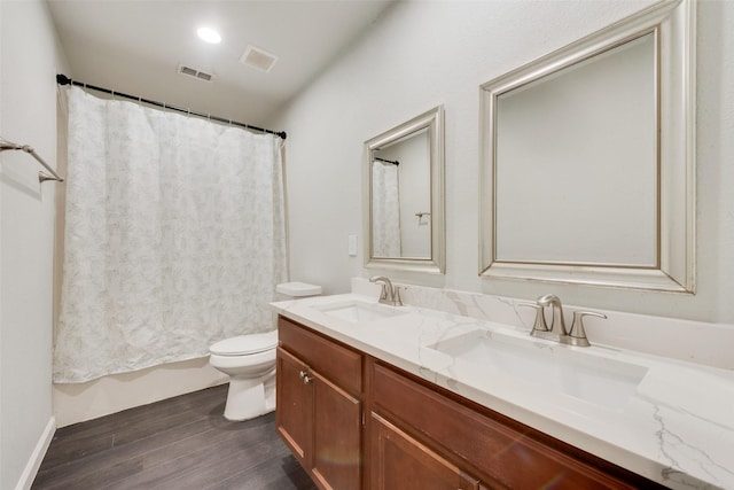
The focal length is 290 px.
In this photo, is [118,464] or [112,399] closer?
[118,464]

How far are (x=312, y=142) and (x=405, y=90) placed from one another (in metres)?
0.98

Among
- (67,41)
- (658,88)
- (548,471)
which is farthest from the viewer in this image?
(67,41)

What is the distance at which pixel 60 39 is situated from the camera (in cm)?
182

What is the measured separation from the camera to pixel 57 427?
182 centimetres

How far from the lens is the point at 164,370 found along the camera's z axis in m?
2.18

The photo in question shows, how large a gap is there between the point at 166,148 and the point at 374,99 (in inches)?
62.6

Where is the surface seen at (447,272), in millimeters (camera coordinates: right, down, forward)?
(362, 123, 1305)

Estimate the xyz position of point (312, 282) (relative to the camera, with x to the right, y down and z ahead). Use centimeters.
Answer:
(-43, 30, 229)

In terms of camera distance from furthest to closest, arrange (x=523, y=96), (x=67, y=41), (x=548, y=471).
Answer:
(x=67, y=41) → (x=523, y=96) → (x=548, y=471)

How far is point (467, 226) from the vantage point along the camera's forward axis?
1.23 metres

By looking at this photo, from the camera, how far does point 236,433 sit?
1.74 m

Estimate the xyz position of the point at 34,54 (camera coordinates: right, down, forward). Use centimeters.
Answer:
(-163, -94, 143)

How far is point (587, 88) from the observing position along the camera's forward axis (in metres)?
0.93

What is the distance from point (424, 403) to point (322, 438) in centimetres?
61

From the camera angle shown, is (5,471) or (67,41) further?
(67,41)

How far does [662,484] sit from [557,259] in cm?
69

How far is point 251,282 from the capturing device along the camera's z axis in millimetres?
2461

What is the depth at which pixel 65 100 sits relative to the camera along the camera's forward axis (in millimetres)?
1874

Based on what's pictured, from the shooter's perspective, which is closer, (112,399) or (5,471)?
(5,471)

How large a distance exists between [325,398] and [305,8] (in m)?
1.95

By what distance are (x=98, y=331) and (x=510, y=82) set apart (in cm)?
266

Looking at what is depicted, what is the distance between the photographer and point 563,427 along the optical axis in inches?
18.7
